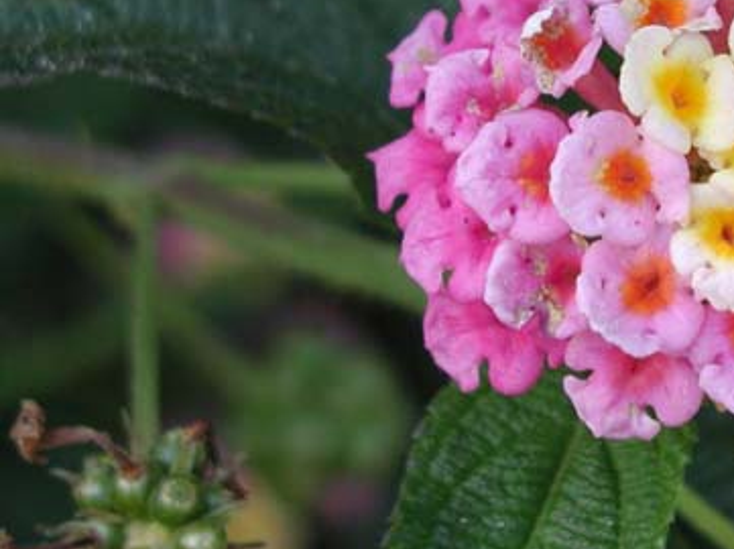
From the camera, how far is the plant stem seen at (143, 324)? 19.9 centimeters
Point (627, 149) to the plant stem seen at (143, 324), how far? 4.3 centimeters
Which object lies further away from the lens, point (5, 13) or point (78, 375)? point (78, 375)
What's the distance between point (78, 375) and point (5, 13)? 10.9 centimeters
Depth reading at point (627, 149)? 17.4 centimeters
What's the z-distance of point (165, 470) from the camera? 18.5 centimeters
